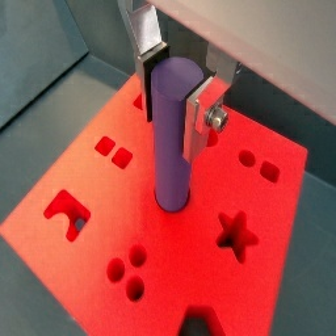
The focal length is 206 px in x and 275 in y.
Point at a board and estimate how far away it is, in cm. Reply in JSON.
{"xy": [79, 269], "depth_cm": 17.0}
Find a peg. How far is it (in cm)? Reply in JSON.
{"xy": [171, 138], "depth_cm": 13.7}
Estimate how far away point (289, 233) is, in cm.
18.4
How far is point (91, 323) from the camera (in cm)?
15.3
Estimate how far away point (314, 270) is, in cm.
21.8
